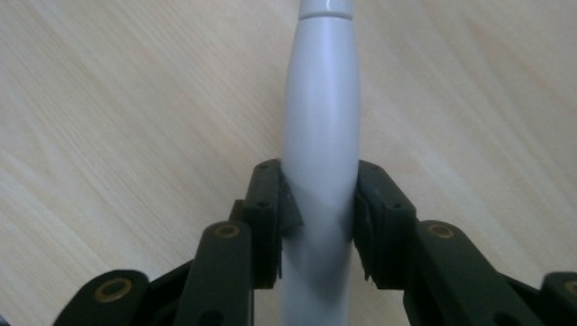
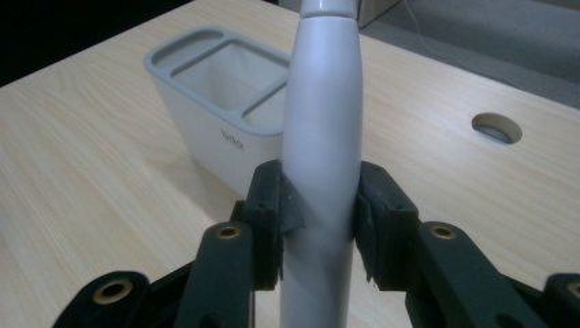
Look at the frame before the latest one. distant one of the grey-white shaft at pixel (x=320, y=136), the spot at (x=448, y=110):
The spot at (x=448, y=110)
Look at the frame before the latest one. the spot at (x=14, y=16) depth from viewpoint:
14.2 centimeters
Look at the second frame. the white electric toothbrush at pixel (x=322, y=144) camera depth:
8.4 centimeters
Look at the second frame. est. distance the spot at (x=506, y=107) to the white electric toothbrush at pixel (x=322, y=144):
36.4 centimeters
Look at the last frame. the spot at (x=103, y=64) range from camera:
43.3 centimeters
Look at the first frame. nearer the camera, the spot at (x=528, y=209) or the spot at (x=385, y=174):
The spot at (x=385, y=174)
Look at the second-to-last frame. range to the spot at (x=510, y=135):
14.1 centimeters
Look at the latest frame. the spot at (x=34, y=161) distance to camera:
32.0 centimeters
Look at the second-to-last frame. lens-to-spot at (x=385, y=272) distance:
7.6 centimeters
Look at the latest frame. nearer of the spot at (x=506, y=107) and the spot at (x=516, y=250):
The spot at (x=516, y=250)
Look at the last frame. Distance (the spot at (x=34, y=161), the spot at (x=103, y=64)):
18.2 centimeters
